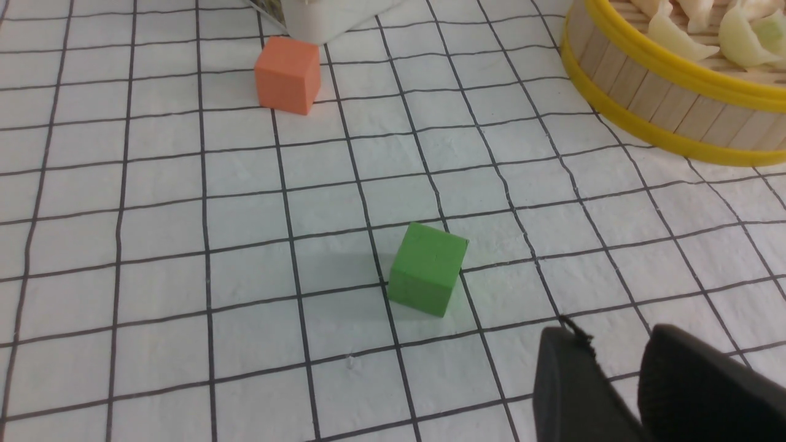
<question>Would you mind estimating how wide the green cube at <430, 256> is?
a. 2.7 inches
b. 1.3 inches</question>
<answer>b</answer>
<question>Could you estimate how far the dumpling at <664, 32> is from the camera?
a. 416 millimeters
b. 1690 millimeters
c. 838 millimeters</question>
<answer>a</answer>
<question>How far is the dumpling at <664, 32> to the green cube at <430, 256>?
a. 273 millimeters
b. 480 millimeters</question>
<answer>a</answer>
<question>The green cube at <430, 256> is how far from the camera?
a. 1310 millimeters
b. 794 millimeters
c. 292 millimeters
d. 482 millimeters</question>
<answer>c</answer>
